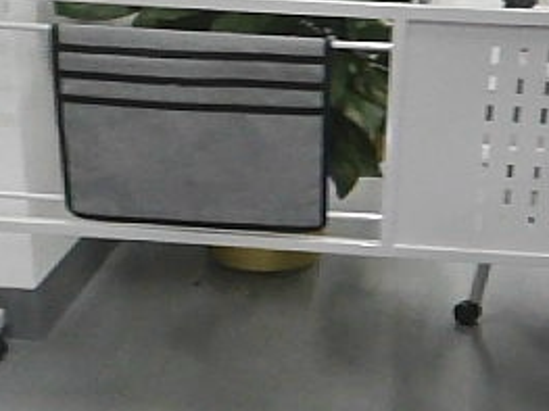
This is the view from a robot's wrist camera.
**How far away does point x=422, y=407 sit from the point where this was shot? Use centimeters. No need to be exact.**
That's 191 centimeters.

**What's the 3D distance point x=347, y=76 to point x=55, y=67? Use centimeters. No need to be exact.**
approx 69 centimeters

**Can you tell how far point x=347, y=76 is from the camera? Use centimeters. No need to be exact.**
Point x=347, y=76 sits about 206 centimeters away.

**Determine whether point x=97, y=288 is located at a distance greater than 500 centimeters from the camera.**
no

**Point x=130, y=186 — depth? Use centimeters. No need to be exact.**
161 centimeters from the camera.

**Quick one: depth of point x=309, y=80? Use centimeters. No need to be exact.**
Roughly 150 centimeters from the viewpoint.

